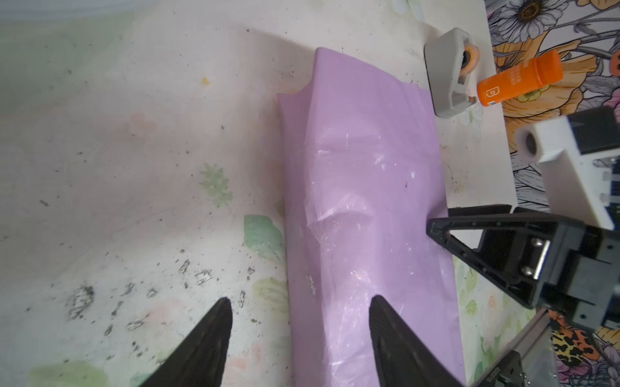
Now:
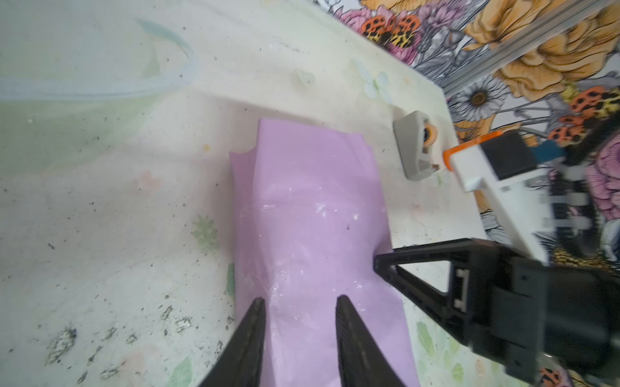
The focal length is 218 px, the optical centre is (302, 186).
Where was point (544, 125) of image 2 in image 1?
[611, 41]
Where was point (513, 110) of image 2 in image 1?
[573, 24]
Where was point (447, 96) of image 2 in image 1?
[488, 10]
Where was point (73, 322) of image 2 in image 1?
[88, 280]
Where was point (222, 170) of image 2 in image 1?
[226, 109]
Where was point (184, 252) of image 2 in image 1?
[194, 205]
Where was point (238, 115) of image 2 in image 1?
[240, 39]
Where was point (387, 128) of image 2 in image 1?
[416, 53]
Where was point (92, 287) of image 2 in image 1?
[100, 244]
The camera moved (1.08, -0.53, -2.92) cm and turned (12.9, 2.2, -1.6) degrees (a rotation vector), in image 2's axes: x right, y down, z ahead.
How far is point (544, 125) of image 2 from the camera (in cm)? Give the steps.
Match in image 1: (611, 41)
Lens distortion: small, but non-square pixels can throw off triangulation
Depth by eye ≈ 52.7 cm
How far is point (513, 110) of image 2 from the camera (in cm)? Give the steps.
Match in image 1: (573, 24)
Lens distortion: small, but non-square pixels can throw off triangulation
Depth by eye ≈ 57.7 cm
